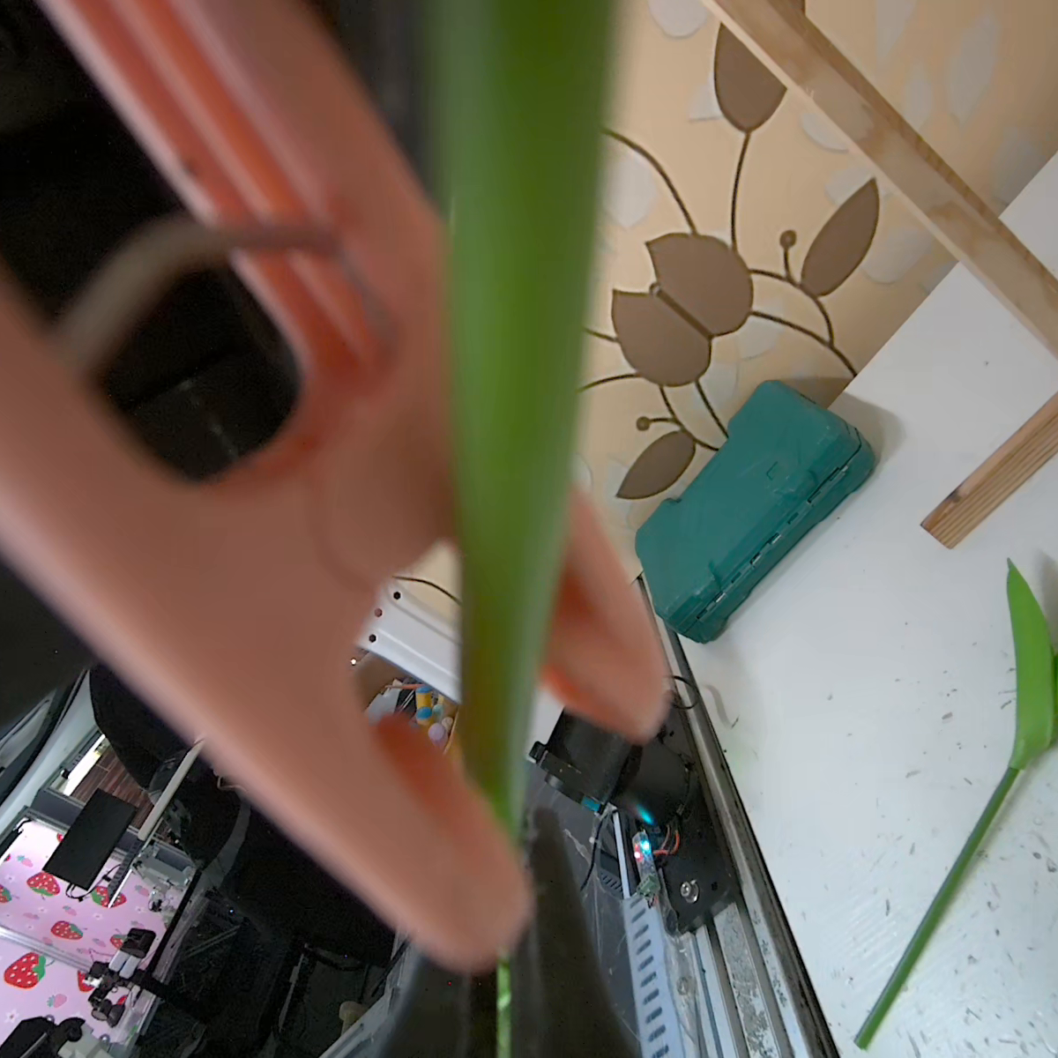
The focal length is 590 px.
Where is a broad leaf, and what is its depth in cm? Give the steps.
Pixel: (1037, 703)
Opposite edges: (1030, 588), (1033, 759)
Size in the image = sqrt((1033 - 1030)**2 + (759 - 588)**2) = 171 px
Physical size ~ 8.8 cm
Distance = focal length * physical size / size in the image = 590 * 8.8 / 171 = 30.4 cm
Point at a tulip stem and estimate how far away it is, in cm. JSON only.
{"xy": [995, 802], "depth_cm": 31.4}
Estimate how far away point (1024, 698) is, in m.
0.323
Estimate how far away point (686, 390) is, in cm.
68.5
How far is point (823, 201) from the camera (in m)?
0.600
